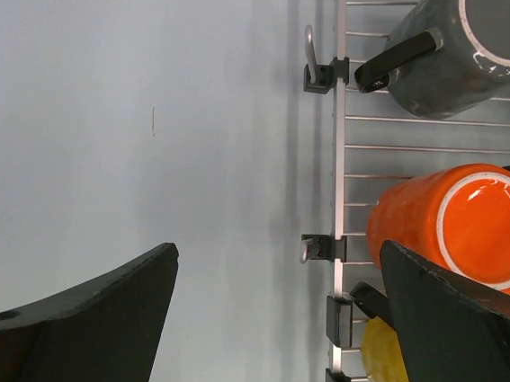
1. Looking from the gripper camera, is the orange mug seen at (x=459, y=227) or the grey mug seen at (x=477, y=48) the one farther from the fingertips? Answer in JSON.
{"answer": "grey mug"}
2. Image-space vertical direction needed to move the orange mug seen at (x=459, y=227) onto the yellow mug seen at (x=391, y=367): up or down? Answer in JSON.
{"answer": "down"}
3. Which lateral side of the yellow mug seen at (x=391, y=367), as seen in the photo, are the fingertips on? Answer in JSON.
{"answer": "left"}
